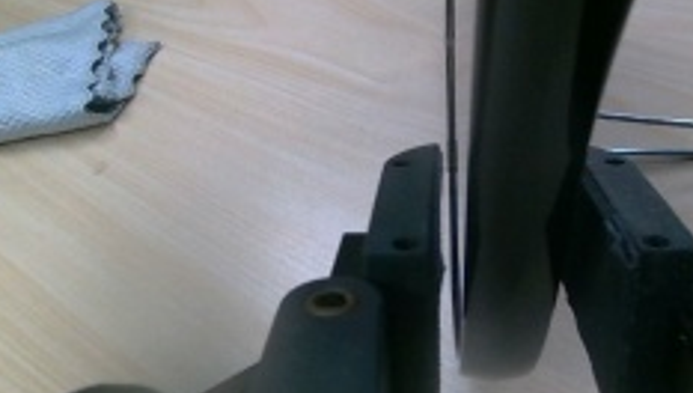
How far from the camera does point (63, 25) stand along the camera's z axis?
30.3 cm

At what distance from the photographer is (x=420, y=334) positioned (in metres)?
0.08

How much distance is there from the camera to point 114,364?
0.20m

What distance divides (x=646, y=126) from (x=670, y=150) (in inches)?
0.48

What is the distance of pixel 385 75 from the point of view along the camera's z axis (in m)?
0.24

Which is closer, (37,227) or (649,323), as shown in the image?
(649,323)

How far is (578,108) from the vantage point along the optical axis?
0.06 m

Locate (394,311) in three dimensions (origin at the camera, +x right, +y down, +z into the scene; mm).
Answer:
(6, 13, 76)

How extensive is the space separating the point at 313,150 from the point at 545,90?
0.17 meters

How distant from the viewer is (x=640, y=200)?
0.08 m

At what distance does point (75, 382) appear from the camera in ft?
0.66

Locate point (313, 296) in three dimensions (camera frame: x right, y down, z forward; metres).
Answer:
(-0.003, 0.011, 0.073)

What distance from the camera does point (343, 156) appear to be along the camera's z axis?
0.728ft

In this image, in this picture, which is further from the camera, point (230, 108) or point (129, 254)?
point (230, 108)

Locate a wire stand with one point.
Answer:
[670,141]

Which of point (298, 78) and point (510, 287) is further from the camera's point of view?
point (298, 78)

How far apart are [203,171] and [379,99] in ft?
0.22
